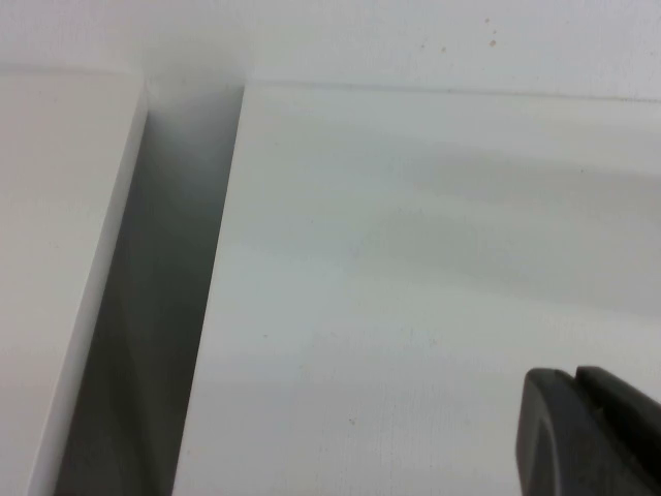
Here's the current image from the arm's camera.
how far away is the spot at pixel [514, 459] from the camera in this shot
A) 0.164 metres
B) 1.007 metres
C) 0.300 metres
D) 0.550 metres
C
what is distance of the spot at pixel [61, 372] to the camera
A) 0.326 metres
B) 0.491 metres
A
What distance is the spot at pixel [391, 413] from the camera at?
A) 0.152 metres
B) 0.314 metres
B
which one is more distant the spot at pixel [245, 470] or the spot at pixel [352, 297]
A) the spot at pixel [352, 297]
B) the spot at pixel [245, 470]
A
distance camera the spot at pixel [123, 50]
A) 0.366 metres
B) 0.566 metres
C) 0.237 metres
B
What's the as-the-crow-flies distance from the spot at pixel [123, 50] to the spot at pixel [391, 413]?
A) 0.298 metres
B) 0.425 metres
B
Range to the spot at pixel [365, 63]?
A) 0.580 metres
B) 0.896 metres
A
